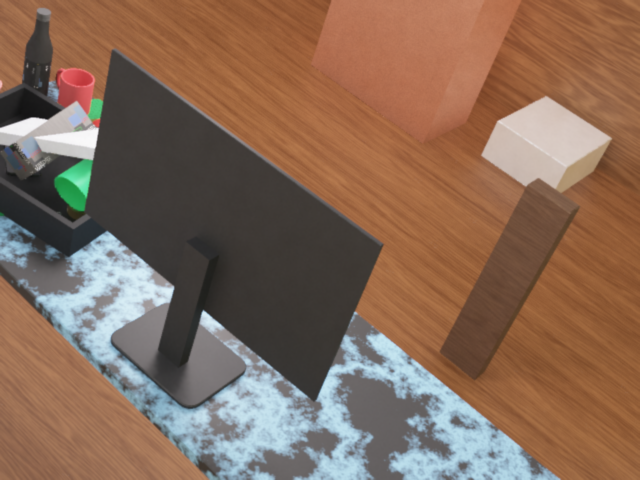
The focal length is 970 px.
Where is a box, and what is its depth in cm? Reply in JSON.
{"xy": [29, 149], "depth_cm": 194.5}
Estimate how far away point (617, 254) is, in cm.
417.1
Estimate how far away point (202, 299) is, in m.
1.682
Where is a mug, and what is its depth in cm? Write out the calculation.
Position in the image: (75, 88)
Edge pixels: (58, 87), (91, 93)
Size in the image = √((91 − 58)² + (93 − 87)²) = 34 px
Actual size ≈ 7.6 cm
Distance from the camera = focal length × actual size / size in the image = 970 × 7.6 / 34 = 216.8 cm
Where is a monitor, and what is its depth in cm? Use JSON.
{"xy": [220, 244], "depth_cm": 162.1}
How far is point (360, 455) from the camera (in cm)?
175.6
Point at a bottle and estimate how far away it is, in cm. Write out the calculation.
Position in the image: (39, 54)
Edge pixels: (34, 88), (44, 8)
Size in the image = √((44 − 34)² + (88 − 8)²) = 81 px
Actual size ≈ 18.9 cm
Distance from the camera = focal length × actual size / size in the image = 970 × 18.9 / 81 = 226.3 cm
